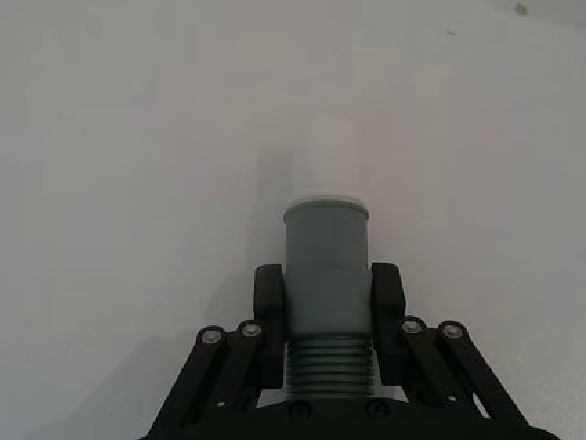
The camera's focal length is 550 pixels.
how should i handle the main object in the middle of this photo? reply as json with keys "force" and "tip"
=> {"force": "moderate", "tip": "grip the stiff smooth section evenly from both sides and don't crush it"}
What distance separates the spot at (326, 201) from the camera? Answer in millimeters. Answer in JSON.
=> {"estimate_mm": 170}
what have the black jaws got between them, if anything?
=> a grey tube-like piece
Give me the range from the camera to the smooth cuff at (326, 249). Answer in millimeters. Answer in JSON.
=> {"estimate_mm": 168}
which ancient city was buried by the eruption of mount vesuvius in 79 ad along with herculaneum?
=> it was pompeii.
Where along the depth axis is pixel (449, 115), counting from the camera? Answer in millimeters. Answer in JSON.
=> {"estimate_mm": 222}
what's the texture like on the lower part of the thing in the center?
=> ribbed, with stacked rings
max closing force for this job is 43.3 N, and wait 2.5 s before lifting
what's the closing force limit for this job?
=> 43.3 N
